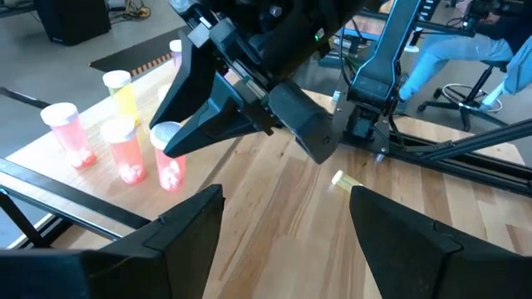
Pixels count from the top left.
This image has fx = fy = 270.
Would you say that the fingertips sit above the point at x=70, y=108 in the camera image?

No.

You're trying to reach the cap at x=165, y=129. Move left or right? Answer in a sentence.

From the hand's current position, the cap at x=165, y=129 is to the left.

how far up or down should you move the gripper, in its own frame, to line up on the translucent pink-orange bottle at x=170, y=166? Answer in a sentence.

The up/down offset of the translucent pink-orange bottle at x=170, y=166 from the tool axis, in the tool frame, is 1.5 inches down.

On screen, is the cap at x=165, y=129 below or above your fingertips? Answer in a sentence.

In the 2D image, the cap at x=165, y=129 is above the fingertips.

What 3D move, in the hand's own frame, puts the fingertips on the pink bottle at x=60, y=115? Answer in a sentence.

The gripper-frame move from the fingertips to the pink bottle at x=60, y=115 is 7.7 inches to the left, 0.2 inches up and 5.4 inches forward.

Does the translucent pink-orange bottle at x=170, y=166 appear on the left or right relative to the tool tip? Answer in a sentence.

The side of the gripper that the translucent pink-orange bottle at x=170, y=166 is on is the left.

